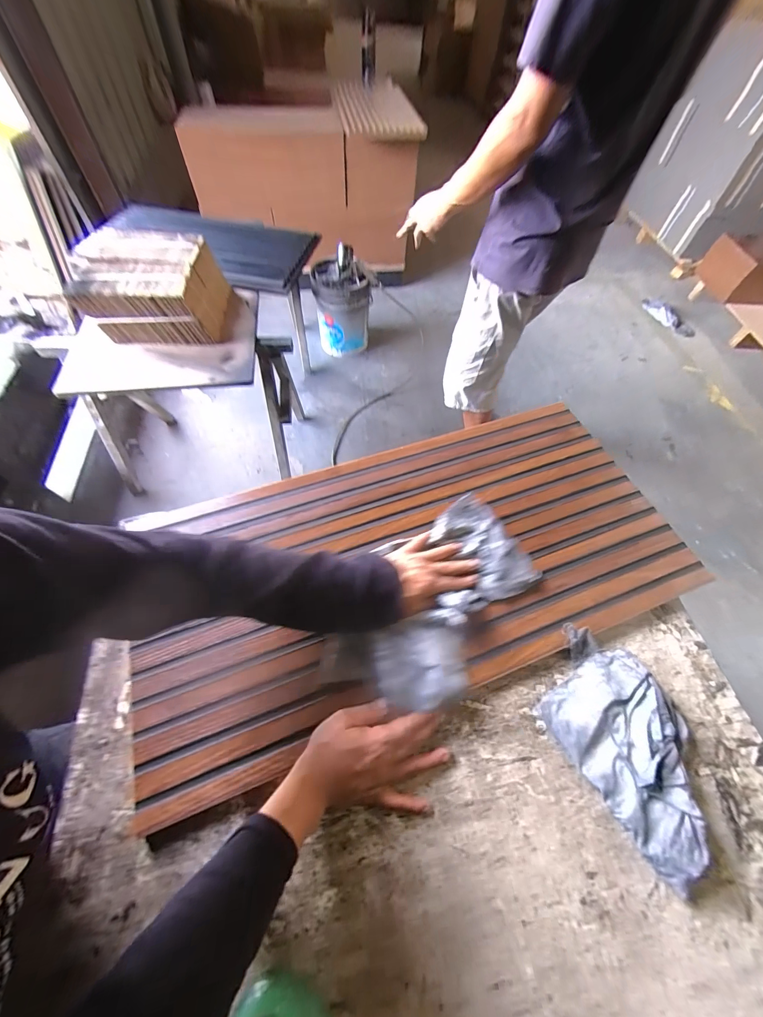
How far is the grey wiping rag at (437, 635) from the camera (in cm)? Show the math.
Endpoints: (503, 525), (385, 702)
Physical size ~ 28.1 cm
Size in pixels = sqrt((503 - 385)**2 + (702 - 525)**2) = 213 px
Focal length ~ 350 px
Distance = focal length * physical size / size in pixels = 350 * 28.1 / 213 = 46.2 cm
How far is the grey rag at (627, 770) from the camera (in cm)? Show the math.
Endpoints: (568, 629), (685, 898)
Physical size ~ 33.4 cm
Size in pixels = sqrt((685 - 568)**2 + (898 - 629)**2) = 293 px
Distance = focal length * physical size / size in pixels = 350 * 33.4 / 293 = 39.9 cm
